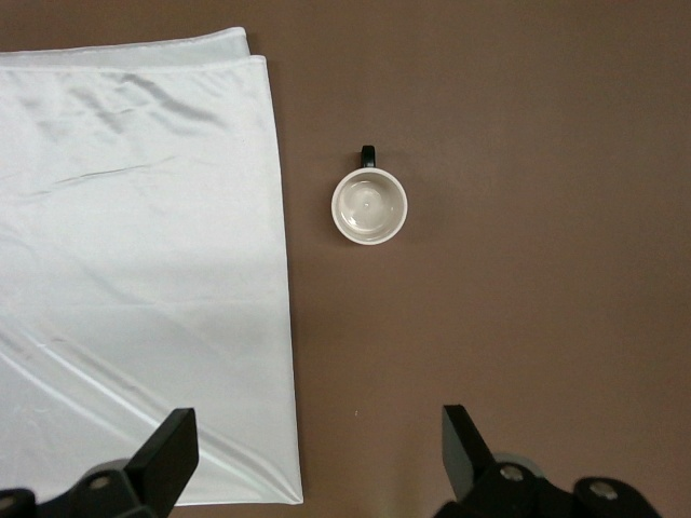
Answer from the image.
Right now, the black loop handle is 42 cm from the gripper tips.
